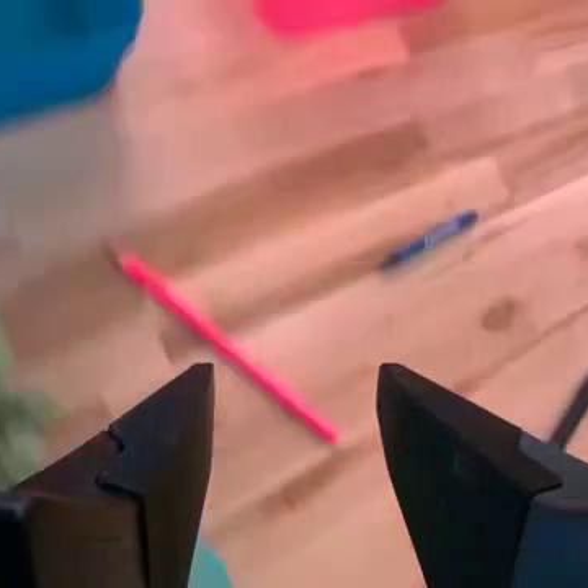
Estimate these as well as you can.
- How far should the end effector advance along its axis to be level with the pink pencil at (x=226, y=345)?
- 18.4 centimeters.
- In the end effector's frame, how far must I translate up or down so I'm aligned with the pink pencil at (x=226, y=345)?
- 7.5 centimeters down.
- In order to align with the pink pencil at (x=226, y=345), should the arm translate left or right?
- Left.
